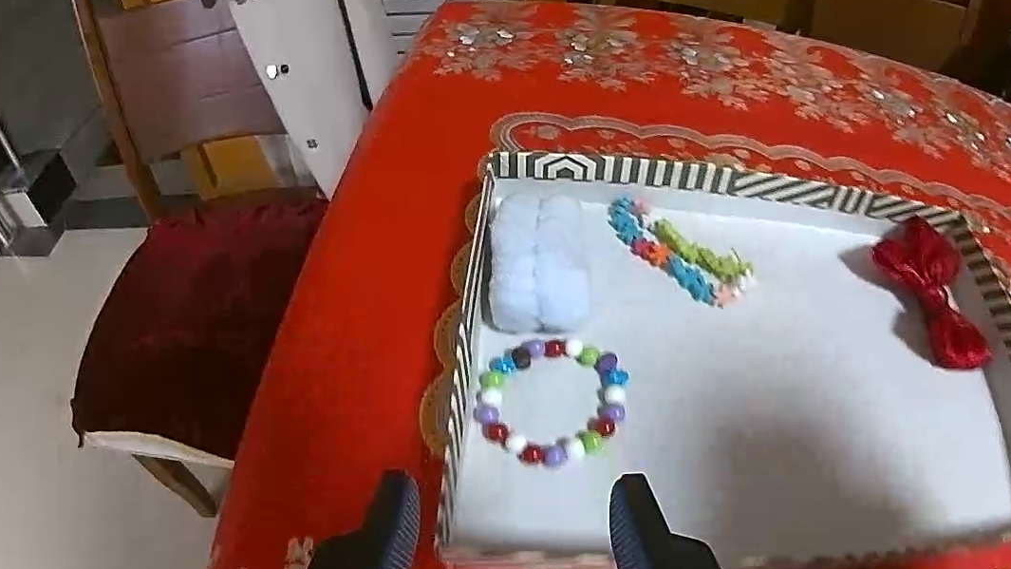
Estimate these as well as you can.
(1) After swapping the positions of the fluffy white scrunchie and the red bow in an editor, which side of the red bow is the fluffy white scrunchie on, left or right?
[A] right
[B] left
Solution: [A] right
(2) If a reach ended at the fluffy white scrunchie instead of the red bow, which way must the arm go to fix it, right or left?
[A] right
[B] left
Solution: [A] right
